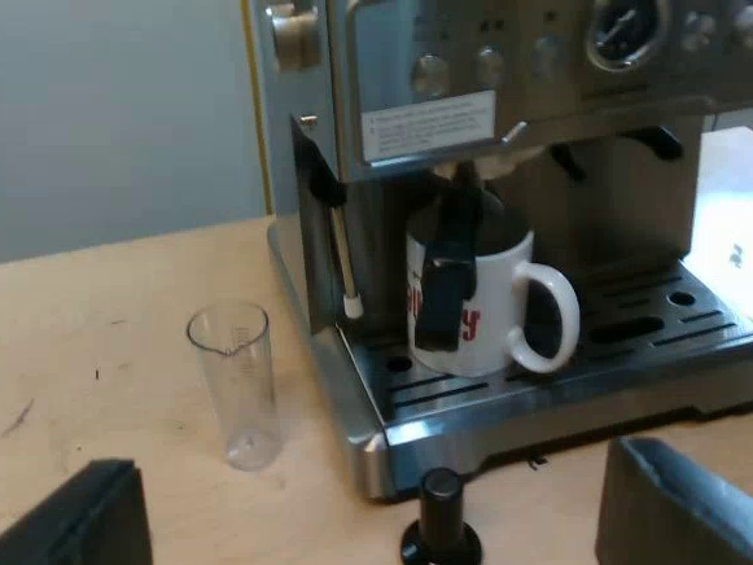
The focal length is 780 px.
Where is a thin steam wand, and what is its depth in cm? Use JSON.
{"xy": [344, 253], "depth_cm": 51.9}
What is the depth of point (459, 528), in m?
0.448
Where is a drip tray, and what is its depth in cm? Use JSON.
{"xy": [649, 331], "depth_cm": 55.5}
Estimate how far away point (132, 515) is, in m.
0.112
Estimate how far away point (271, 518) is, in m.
0.506
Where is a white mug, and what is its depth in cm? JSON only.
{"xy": [504, 292], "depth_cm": 48.3}
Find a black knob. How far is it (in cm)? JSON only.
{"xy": [440, 525], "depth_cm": 44.1}
